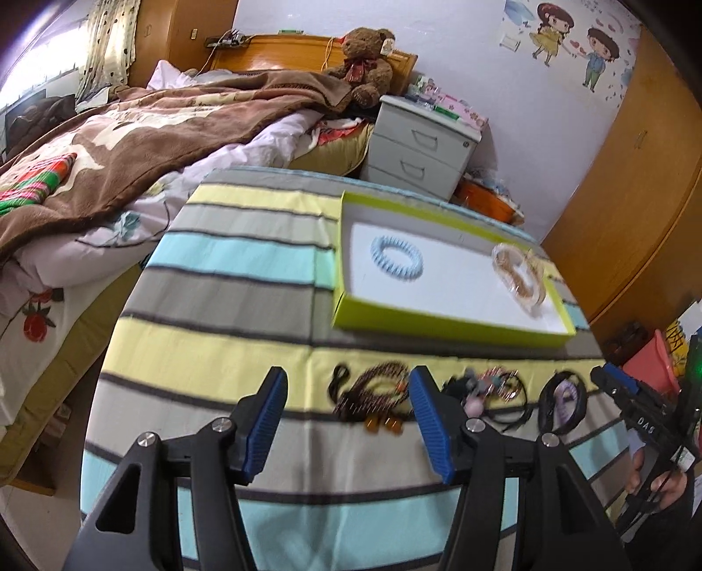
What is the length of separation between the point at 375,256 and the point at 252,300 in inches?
4.78

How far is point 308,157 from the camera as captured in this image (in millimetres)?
724

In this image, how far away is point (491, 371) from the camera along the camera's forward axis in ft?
0.635

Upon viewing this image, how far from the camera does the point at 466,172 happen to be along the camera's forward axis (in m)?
1.167

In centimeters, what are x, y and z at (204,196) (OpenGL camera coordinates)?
(-16.5, 12.2, -26.4)

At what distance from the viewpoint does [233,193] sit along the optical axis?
0.278 meters

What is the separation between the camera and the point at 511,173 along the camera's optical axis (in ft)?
3.644

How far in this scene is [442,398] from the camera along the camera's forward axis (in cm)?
9.3

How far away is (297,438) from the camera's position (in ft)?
0.463

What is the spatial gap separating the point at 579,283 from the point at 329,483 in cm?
108.3

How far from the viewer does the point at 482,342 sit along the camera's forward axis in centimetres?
22.0

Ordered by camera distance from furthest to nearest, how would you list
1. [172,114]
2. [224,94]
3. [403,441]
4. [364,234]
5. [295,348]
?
[224,94]
[172,114]
[364,234]
[295,348]
[403,441]

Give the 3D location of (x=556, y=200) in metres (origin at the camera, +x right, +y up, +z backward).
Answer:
(1.133, 0.547, -1.055)

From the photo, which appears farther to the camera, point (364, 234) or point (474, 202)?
point (474, 202)

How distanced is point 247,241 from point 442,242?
221 millimetres

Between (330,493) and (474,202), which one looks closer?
(330,493)

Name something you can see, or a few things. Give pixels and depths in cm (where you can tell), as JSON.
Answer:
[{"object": "blue spiral hair tie", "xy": [376, 259]}, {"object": "brown blanket", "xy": [153, 131], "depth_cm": 43.1}, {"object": "lime-green tray", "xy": [438, 327], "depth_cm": 19.6}, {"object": "brown beaded strand", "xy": [377, 388]}, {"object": "teddy bear", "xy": [364, 62]}]

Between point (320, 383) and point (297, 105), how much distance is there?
79.7cm
